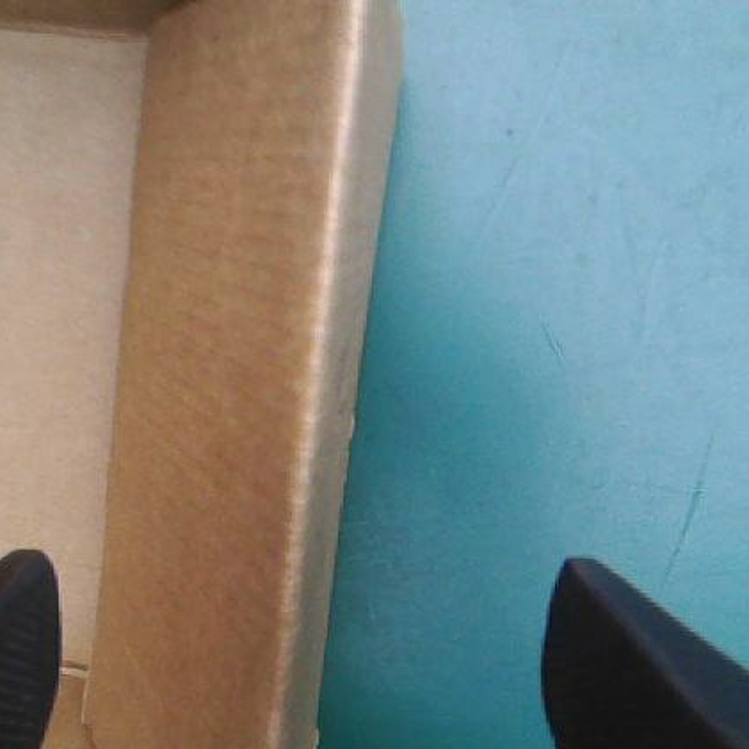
- In this image, is the box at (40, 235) less than 14 inches from the tips of the fingers?
- yep
